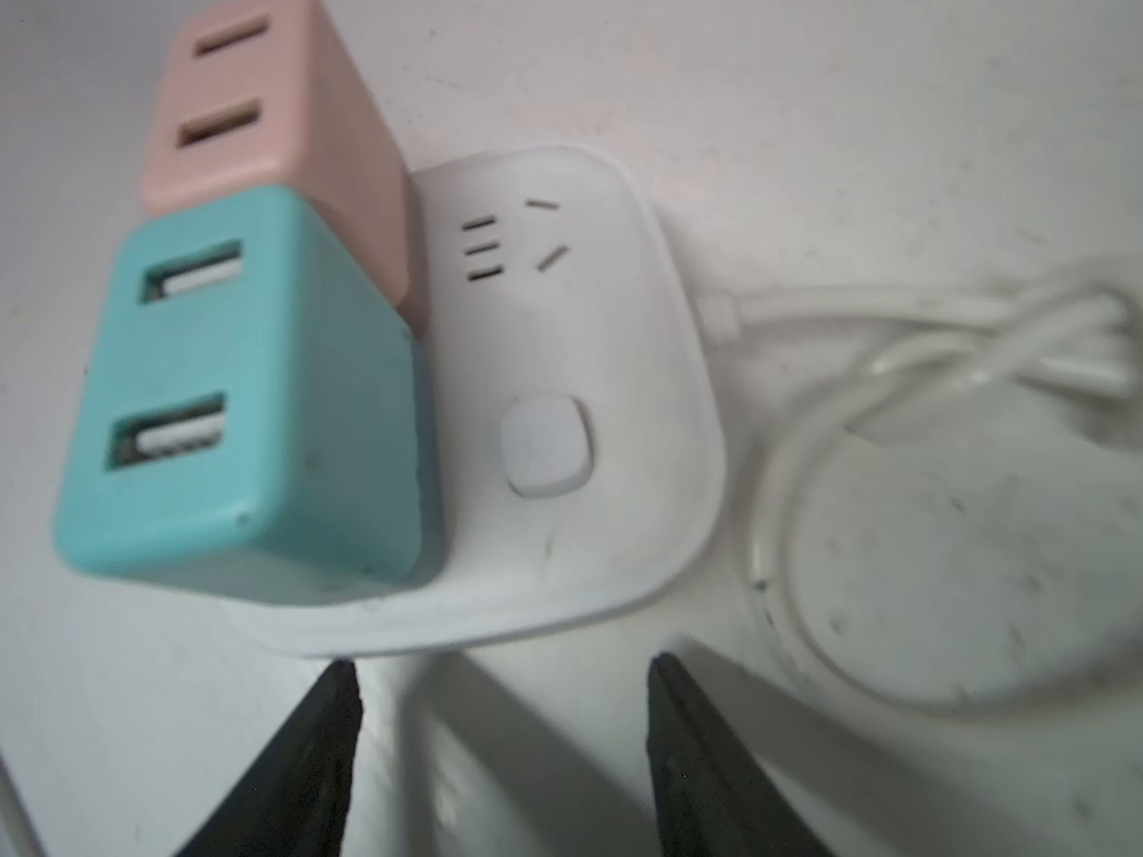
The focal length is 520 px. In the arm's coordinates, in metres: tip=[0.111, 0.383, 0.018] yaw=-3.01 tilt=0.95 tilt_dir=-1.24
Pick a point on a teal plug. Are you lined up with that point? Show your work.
Teal plug: pixel (254, 461)
Spot straight below the gripper: (511, 679)
Gap right in the image ~ -0.010 m
Gap up in the image ~ 0.021 m
Image right, in the arm's axes = (cos(yaw), sin(yaw)) = (cos(-3.01), sin(-3.01)) = (-0.991, -0.131)
Image up, in the arm's axes = (-sin(yaw), cos(yaw)) = (0.131, -0.991)
Move = gap right * image right + gap up * image up = -0.010 * (-0.991, -0.131) + 0.021 * (0.131, -0.991) = (0.013, -0.020) m
Target = tip + move = (0.111, 0.383) + (0.013, -0.020) = (0.124, 0.363) m
Distance to move = sqrt(0.013**2 + (-0.020)**2) = 0.024 m
Lined up (within 0.02 m)? 0.024 >= 0.02, so no
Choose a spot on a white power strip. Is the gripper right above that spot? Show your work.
White power strip: pixel (559, 299)
Spot straight below the gripper: (511, 679)
Gap right in the image ~ 0.017 m
Gap up in the image ~ 0.064 m
Image right, in the arm's axes = (cos(yaw), sin(yaw)) = (cos(-3.01), sin(-3.01)) = (-0.991, -0.131)
Image up, in the arm's axes = (-sin(yaw), cos(yaw)) = (0.131, -0.991)
Move = gap right * image right + gap up * image up = 0.017 * (-0.991, -0.131) + 0.064 * (0.131, -0.991) = (-0.008, -0.066) m
Target = tip + move = (0.111, 0.383) + (-0.008, -0.066) = (0.103, 0.317) m
Distance to move = sqrt((-0.008)**2 + (-0.066)**2) = 0.066 m
Lined up (within 0.02 m)? 0.066 >= 0.02, so no
